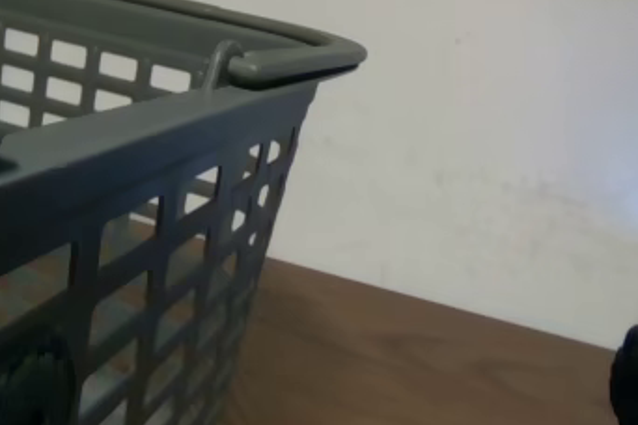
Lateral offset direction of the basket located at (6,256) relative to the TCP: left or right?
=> left
